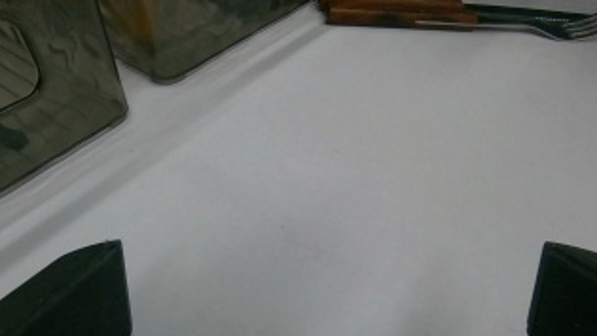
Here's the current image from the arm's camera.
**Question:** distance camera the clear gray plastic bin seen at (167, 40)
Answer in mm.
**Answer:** 199 millimetres.

